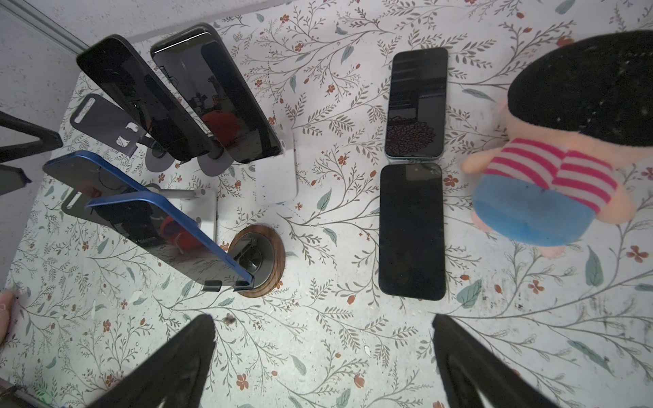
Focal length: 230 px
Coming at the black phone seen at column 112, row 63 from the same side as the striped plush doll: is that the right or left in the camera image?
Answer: Right.
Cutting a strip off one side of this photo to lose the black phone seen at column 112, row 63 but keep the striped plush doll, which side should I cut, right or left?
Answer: Left.
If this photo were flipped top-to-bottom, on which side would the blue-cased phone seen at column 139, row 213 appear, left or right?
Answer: Left.
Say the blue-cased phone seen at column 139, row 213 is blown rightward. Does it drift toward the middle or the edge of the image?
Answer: The middle.
